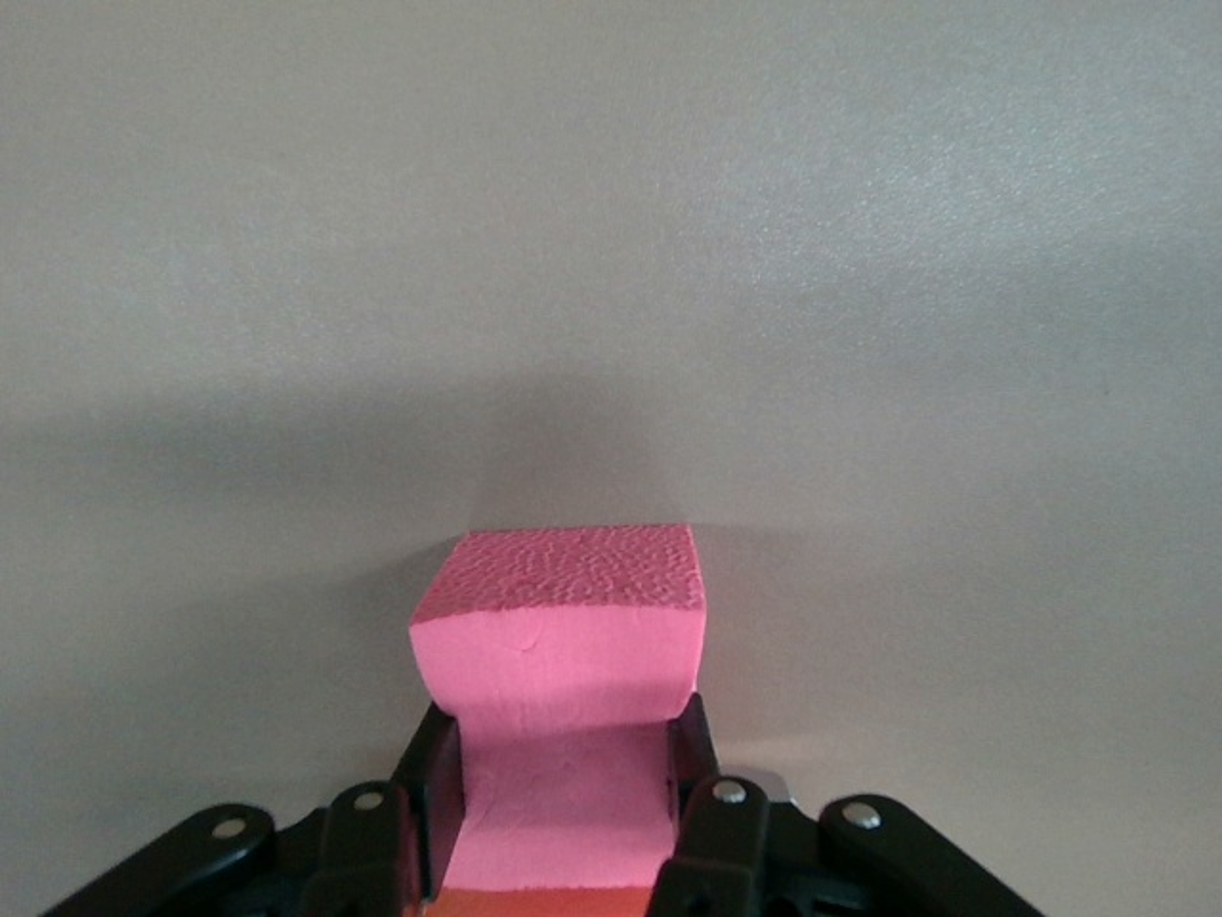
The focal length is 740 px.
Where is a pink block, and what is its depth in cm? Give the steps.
Location: (558, 639)
Opposite edges: (450, 711), (684, 704)
Span in pixels = √((684 − 450)² + (711 − 704)²) = 234 px
Physical span ≈ 4.5 cm
Depth = focal length × physical span / span in pixels = 740 × 4.5 / 234 = 14.2 cm
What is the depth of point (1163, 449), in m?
0.188
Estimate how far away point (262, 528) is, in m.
0.196
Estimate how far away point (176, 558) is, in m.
0.198
